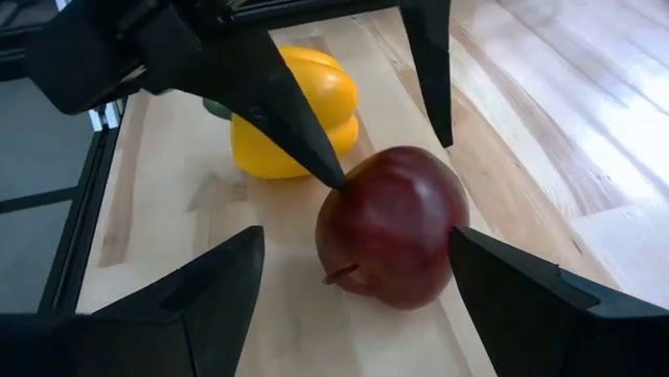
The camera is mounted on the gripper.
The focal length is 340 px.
Which one is farther, camera-wise: the yellow pepper at <322, 92> or the apple at <392, 226>? The yellow pepper, I'd say.
What's the difference between how far the spot at pixel <583, 221> is and how far the spot at pixel <428, 82> is from the camera? (Unit: inches) 3.1 inches.
Let me know the depth of the spot at pixel <266, 170>. (Unit: inches) Its depth is about 7.7 inches.
Say whether the spot at pixel <463, 323> is located less than 11 inches from the camera that shot this. (yes/no) Yes
which is nearer, the spot at pixel <153, 169> or the spot at pixel <537, 25> It's the spot at pixel <153, 169>.
